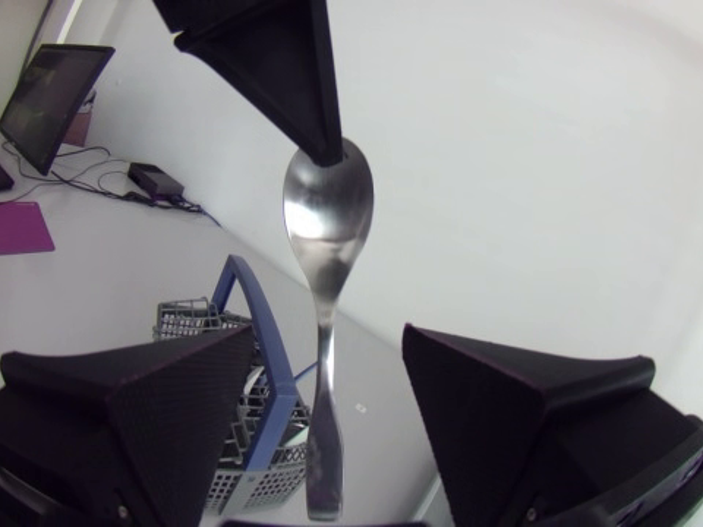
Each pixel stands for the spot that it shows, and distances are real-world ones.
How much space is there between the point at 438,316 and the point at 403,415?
0.866 feet

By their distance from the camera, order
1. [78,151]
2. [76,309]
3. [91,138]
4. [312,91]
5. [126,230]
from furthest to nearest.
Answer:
[91,138]
[78,151]
[126,230]
[76,309]
[312,91]

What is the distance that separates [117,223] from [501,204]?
91.6 centimetres

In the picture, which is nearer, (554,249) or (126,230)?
(554,249)

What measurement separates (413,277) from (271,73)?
2.254ft

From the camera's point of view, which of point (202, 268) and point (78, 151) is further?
point (78, 151)

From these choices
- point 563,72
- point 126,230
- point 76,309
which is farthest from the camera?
point 126,230

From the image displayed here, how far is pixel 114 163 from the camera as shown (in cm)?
106.6

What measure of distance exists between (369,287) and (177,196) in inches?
27.91

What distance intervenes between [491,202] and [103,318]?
773mm

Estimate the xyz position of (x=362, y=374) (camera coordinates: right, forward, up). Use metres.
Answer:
(0.023, 0.633, -0.218)

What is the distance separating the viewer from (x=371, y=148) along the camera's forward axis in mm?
780

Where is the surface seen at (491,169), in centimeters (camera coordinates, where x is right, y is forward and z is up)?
(31.0, 66.7, 20.3)

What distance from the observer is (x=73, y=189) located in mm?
703

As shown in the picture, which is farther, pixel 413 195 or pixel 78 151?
pixel 78 151

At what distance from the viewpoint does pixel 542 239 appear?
0.635m

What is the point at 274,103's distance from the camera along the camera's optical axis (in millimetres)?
117

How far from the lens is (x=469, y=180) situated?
2.271 feet

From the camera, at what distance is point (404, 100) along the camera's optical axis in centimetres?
73.1

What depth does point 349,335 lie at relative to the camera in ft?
2.458

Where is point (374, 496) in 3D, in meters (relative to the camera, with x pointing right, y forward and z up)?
(0.035, 0.364, -0.312)

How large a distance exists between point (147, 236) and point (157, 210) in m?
0.207

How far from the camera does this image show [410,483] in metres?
0.407
